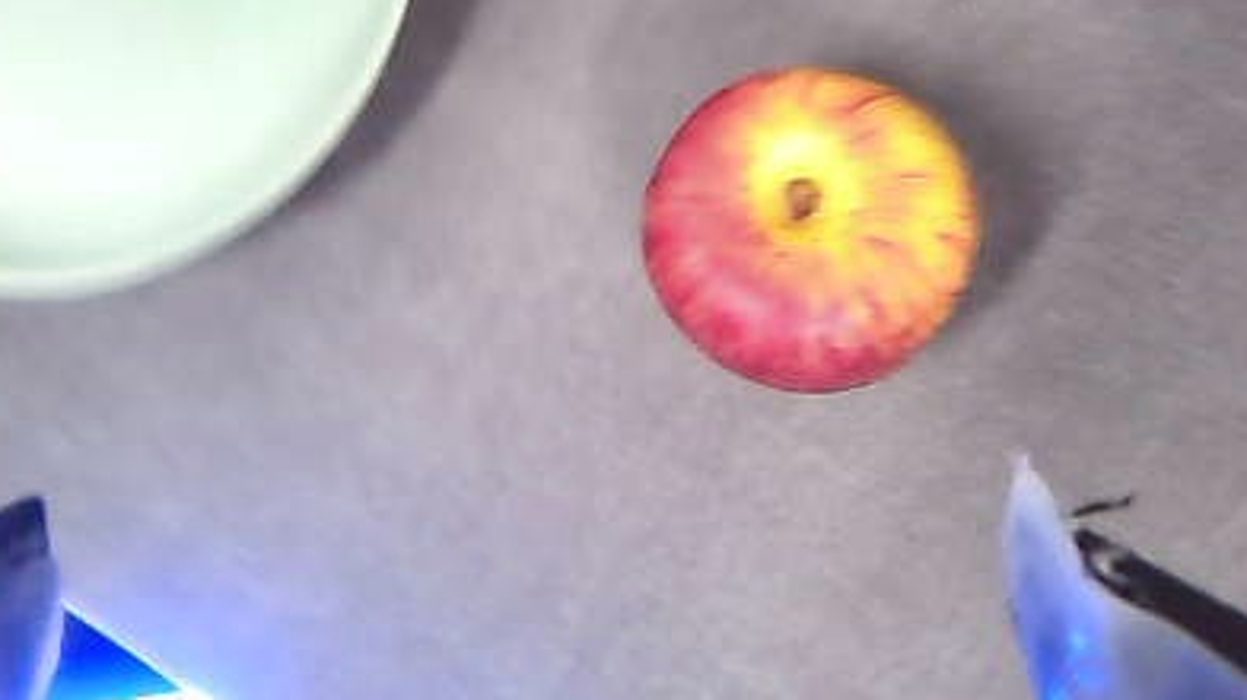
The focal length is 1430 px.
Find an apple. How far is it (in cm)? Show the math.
Pixel: (812, 205)
Edges: (663, 153), (956, 300)
Span in pixels = sqrt((956 - 663)**2 + (300 - 153)**2) = 328 px
True span ~ 6.8 cm
Distance from the camera = focal length * true span / span in pixels = 1430 * 6.8 / 328 = 29.6 cm
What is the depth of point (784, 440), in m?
0.351
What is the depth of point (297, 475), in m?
0.371
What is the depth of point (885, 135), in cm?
29.6
